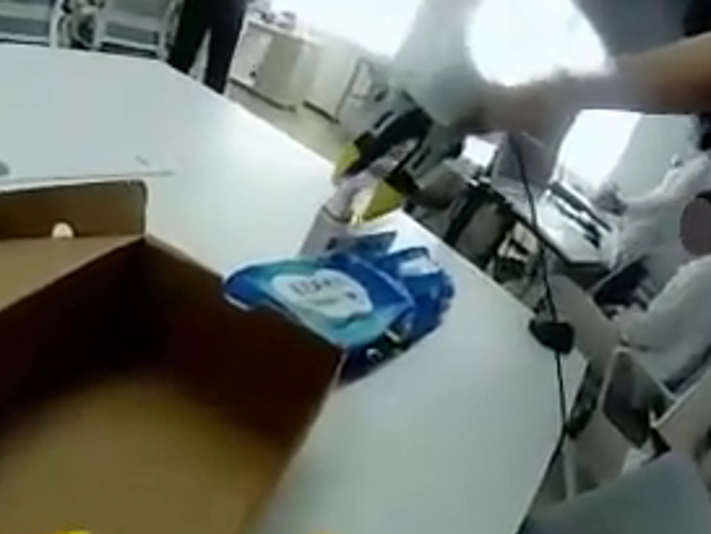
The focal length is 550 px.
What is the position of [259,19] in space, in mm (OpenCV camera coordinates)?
(-703, -2079, 4239)

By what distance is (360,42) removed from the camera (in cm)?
461.7

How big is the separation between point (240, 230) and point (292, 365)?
315mm

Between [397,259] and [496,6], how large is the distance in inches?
172.23

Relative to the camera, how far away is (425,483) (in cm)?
41.2

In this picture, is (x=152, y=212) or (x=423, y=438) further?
(x=152, y=212)

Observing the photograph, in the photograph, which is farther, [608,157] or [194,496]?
[608,157]

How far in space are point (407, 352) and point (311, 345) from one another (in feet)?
0.838

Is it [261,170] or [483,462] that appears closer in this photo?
[483,462]

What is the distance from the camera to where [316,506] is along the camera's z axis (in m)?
0.337

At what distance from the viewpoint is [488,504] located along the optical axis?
1.402 ft

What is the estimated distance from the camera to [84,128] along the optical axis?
672mm

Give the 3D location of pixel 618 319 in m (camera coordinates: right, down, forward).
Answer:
(0.948, 0.167, 1.785)

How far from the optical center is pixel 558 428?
606mm

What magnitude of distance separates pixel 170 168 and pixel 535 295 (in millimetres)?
1586

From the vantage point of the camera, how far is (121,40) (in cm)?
274.6

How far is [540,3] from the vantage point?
159.80 inches

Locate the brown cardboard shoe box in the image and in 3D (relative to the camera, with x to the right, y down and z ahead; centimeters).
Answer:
(22, 405), at (-19.4, 8.3, 27.4)
